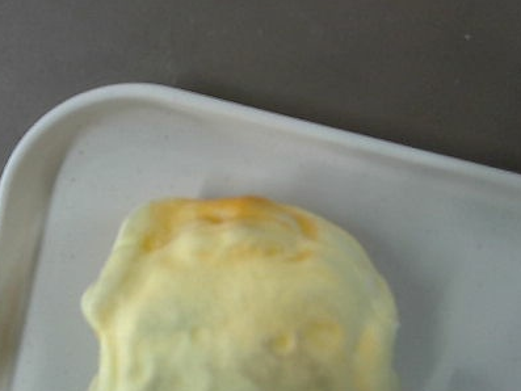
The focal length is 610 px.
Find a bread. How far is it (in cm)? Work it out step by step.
Location: (242, 316)
Edges: (100, 357), (392, 354)
Size in the image = sqrt((392 - 100)**2 + (357 - 354)**2) = 292 px
Actual size ~ 6.0 cm
Depth = focal length * actual size / size in the image = 610 * 6.0 / 292 = 12.5 cm
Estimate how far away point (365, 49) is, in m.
0.151
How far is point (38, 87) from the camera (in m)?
0.154
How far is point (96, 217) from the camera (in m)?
0.155
